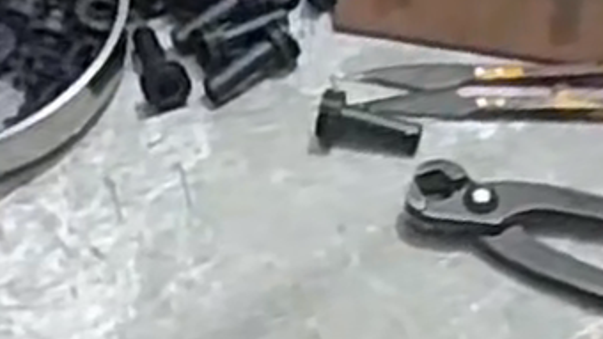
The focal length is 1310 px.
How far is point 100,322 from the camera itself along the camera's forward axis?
17.61 inches

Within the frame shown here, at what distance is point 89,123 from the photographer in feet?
1.661

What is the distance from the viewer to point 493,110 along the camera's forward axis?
1.605ft

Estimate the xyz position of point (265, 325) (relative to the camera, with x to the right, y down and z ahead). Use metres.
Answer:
(-0.012, 0.052, 0.440)

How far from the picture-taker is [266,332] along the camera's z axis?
0.439 metres

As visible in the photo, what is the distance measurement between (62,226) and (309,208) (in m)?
0.087

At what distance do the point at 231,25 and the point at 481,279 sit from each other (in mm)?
145

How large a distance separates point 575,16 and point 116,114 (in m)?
0.180

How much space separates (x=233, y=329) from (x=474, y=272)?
3.32 inches

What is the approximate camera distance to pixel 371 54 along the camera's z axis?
1.697 ft

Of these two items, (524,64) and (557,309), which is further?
(524,64)

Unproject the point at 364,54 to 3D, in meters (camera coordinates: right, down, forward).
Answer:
(0.025, -0.045, 0.517)

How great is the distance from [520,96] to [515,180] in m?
0.037

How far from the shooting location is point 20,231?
474mm

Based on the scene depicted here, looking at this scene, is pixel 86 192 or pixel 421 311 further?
pixel 86 192

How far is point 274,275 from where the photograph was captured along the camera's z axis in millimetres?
453

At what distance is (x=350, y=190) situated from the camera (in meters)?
0.475

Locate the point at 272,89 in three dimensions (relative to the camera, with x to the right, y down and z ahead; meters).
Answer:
(-0.011, -0.031, 0.508)

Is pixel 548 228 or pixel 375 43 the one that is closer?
pixel 548 228

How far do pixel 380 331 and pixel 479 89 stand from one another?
0.110 m

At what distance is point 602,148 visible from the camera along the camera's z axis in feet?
1.570
